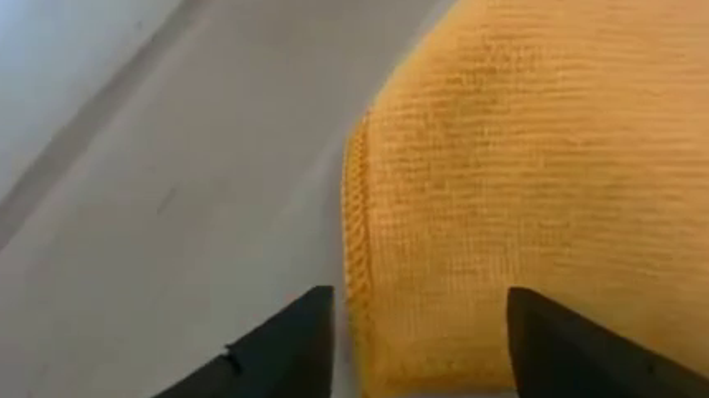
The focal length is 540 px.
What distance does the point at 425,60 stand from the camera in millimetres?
104

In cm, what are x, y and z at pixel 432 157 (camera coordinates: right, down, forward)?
(1.5, -0.8, 10.3)

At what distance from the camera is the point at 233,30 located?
0.416 feet

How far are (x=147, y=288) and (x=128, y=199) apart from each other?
0.79 inches

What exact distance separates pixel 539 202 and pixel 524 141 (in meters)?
0.012

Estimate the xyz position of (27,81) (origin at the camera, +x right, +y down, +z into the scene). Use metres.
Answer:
(-0.074, -0.026, 0.123)

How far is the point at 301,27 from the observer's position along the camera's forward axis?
12.7cm

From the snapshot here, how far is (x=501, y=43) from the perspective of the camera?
0.102 metres

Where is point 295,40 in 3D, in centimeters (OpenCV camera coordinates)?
(-1.4, -3.7, 12.6)

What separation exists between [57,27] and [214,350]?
0.272ft

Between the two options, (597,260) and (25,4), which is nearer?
(597,260)

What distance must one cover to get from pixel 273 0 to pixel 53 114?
0.184 ft

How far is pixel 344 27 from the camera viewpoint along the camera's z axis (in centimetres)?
12.7

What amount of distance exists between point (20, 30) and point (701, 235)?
0.149 metres

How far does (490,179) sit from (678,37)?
4.5 cm

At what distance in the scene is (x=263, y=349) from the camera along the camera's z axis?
76mm

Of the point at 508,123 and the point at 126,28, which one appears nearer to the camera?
the point at 508,123

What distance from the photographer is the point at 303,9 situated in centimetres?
12.8

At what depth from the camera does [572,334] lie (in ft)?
0.262

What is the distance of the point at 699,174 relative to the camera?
0.092 metres
